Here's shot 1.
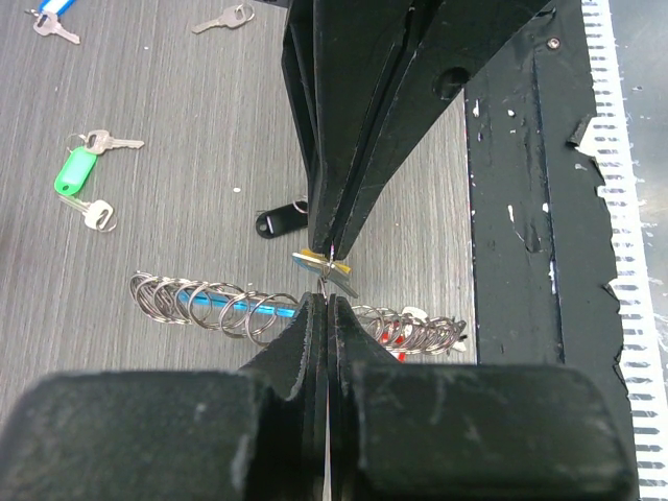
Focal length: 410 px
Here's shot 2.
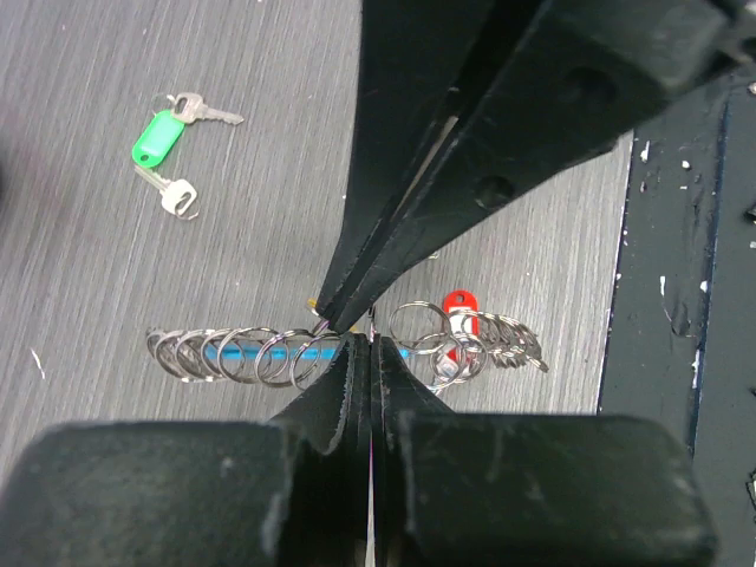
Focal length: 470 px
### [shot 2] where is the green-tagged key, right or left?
Left

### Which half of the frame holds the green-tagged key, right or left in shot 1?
Left

